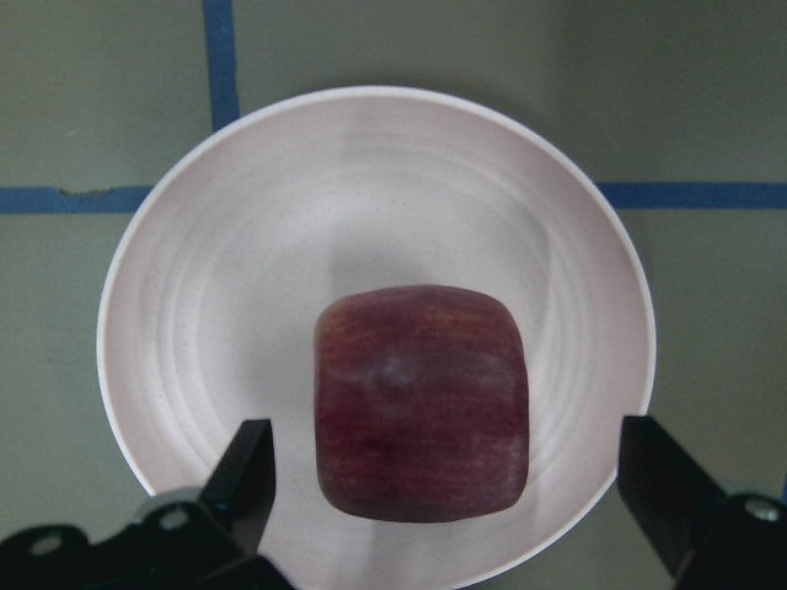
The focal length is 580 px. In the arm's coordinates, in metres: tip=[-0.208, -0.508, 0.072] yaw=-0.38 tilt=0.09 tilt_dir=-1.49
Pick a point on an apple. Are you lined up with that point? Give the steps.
Apple: at (422, 405)
Where the gripper would land: (444, 432)
Offset right in the image ≈ -0.006 m
Offset up in the image ≈ 0.010 m
Image right, in the arm's axes = (cos(yaw), sin(yaw)) = (cos(-0.38), sin(-0.38)) = (0.929, -0.371)
Image up, in the arm's axes = (-sin(yaw), cos(yaw)) = (0.371, 0.929)
Move = offset right · image right + offset up · image up = -0.006 · (0.929, -0.371) + 0.010 · (0.371, 0.929) = (-0.002, 0.012) m
Target = tip + move = (-0.208, -0.508) + (-0.002, 0.012) = (-0.210, -0.496) m
Length of the move = √((-0.002)² + 0.012²) = 0.012 m
Lined up (within 0.02 m)? 0.012 < 0.02, so yes
